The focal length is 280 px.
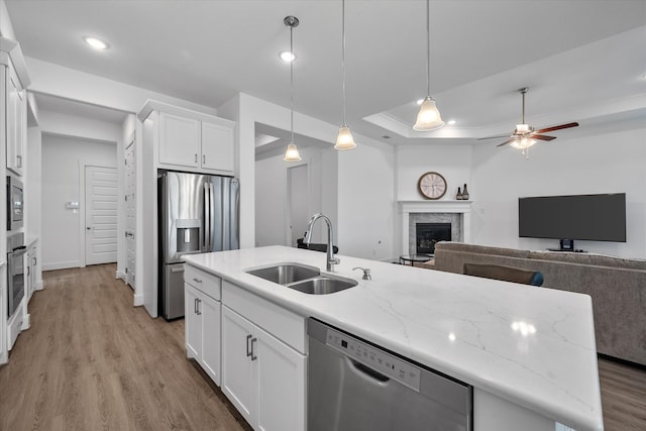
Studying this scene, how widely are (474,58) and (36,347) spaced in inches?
193

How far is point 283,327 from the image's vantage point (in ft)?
4.11

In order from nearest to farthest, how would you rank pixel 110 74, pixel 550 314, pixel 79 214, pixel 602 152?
pixel 550 314, pixel 110 74, pixel 602 152, pixel 79 214

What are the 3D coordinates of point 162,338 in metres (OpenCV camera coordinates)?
(-1.56, 1.19, 2.70)

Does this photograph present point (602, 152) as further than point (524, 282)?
Yes

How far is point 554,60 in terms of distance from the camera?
10.4 feet

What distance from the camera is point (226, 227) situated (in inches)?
134

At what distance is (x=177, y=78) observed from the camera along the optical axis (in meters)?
3.21

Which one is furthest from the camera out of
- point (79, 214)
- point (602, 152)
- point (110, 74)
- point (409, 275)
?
point (79, 214)

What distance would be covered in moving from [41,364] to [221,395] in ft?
5.22

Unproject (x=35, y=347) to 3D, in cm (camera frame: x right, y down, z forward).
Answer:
(-256, 118, 248)

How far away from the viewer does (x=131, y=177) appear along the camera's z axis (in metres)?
4.11

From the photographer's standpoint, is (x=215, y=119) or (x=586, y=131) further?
(x=586, y=131)

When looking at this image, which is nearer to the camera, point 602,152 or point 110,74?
point 110,74

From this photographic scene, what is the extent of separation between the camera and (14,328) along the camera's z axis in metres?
2.50

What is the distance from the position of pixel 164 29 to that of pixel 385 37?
1908 mm

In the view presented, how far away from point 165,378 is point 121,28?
9.37 feet

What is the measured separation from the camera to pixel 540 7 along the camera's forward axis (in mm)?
2057

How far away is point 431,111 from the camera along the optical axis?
169 cm

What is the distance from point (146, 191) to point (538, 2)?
407 centimetres

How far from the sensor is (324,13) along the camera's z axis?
85.4 inches

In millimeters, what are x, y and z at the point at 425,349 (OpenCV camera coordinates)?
(284, 372, 770)

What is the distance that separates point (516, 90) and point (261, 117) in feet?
11.9
